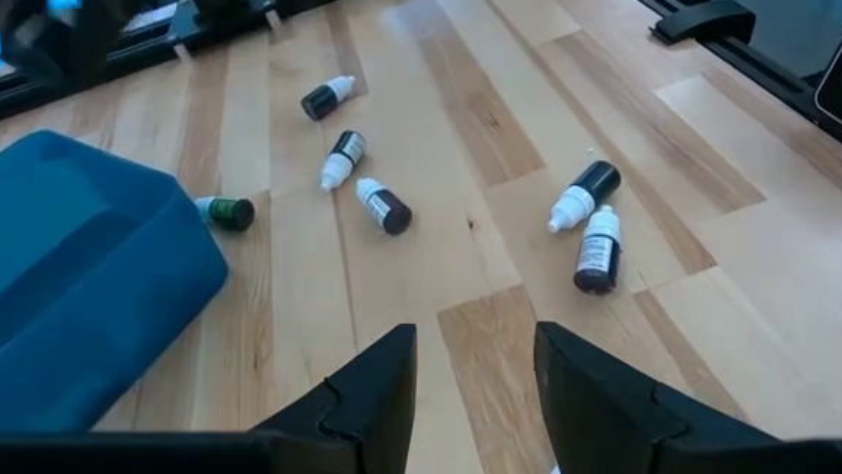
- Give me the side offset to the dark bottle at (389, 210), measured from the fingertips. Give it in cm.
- 3.7 cm to the left.
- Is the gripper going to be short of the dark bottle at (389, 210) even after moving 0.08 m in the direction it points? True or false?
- True.
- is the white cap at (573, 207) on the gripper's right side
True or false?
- True.
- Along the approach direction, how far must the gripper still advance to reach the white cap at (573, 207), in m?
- 0.140 m.
